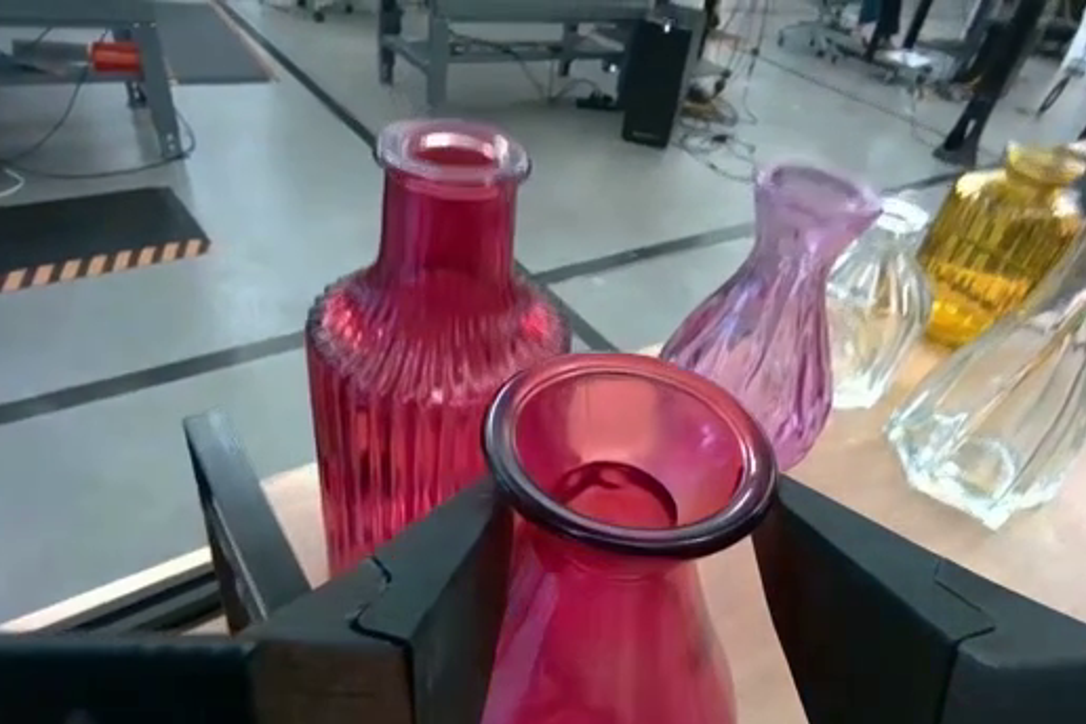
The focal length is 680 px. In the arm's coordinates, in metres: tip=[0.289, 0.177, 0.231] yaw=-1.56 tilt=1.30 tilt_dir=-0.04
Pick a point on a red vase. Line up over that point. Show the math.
Red vase: pixel (424, 327)
Going straight down, the gripper lands at: (640, 515)
Error right in the picture ≈ -0.043 m
Error up in the picture ≈ 0.040 m
Picture right, in the arm's axes = (cos(yaw), sin(yaw)) = (cos(-1.56), sin(-1.56)) = (0.011, -1.000)
Picture up, in the arm's axes = (-sin(yaw), cos(yaw)) = (1.000, 0.011)
Move = error right · picture right + error up · picture up = -0.043 · (0.011, -1.000) + 0.040 · (1.000, 0.011) = (0.040, 0.043) m
Target = tip + move = (0.289, 0.177) + (0.040, 0.043) = (0.329, 0.220) m
Distance to move = √(0.040² + 0.043²) = 0.059 m
Lined up already (within 0.02 m)? 0.059 ≥ 0.02, so no
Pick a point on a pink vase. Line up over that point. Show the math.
Pink vase: pixel (752, 337)
Going straight down, the gripper lands at: (640, 515)
Error right in the picture ≈ 0.046 m
Error up in the picture ≈ 0.099 m
Picture right, in the arm's axes = (cos(yaw), sin(yaw)) = (cos(-1.56), sin(-1.56)) = (0.011, -1.000)
Picture up, in the arm's axes = (-sin(yaw), cos(yaw)) = (1.000, 0.011)
Move = error right · picture right + error up · picture up = 0.046 · (0.011, -1.000) + 0.099 · (1.000, 0.011) = (0.100, -0.045) m
Target = tip + move = (0.289, 0.177) + (0.100, -0.045) = (0.389, 0.132) m
Distance to move = √(0.100² + (-0.045)²) = 0.110 m
Lined up already (within 0.02 m)? 0.110 ≥ 0.02, so no
